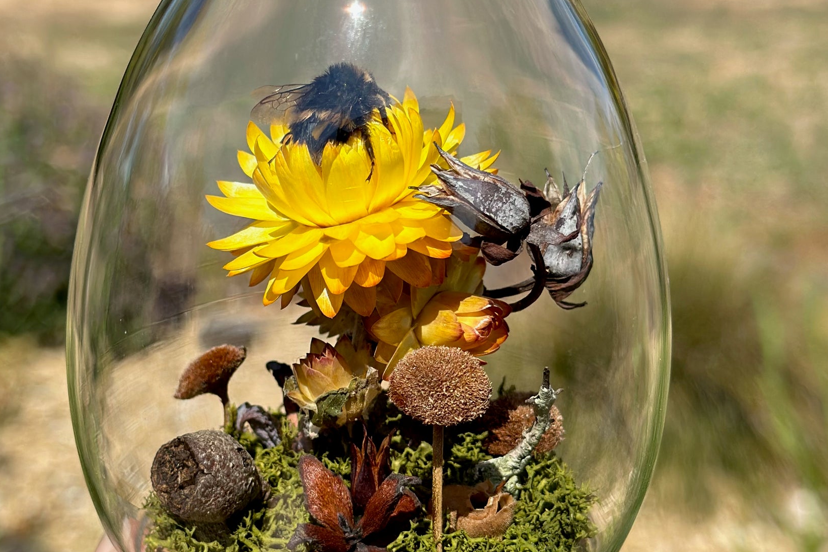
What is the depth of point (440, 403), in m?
0.11
